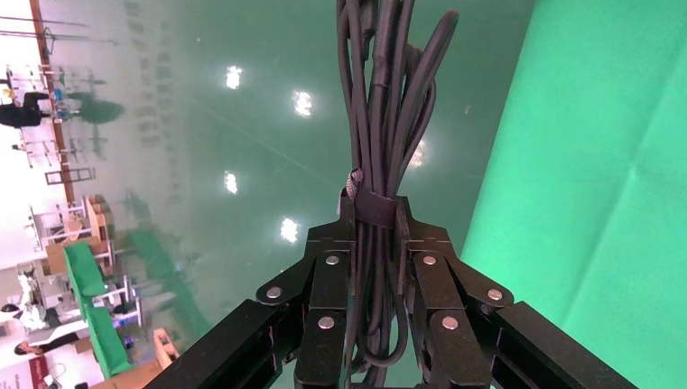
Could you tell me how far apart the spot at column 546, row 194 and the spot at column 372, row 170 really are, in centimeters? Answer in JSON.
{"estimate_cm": 27.2}
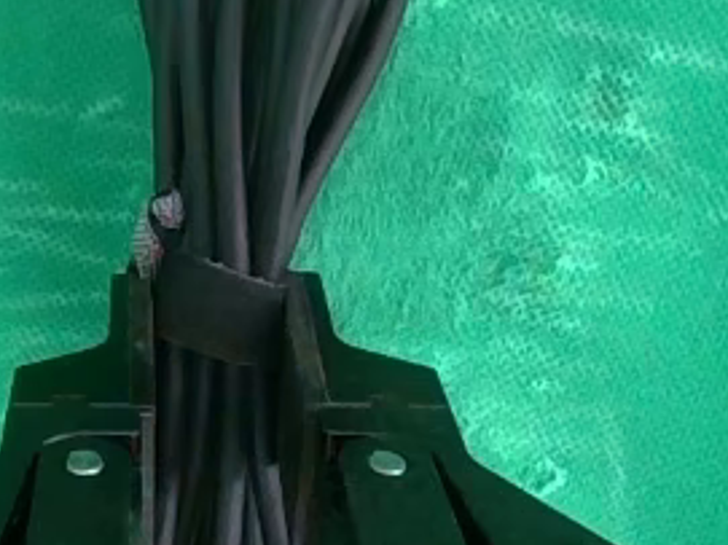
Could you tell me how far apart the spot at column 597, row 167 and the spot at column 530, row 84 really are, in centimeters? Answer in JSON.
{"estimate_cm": 1.6}
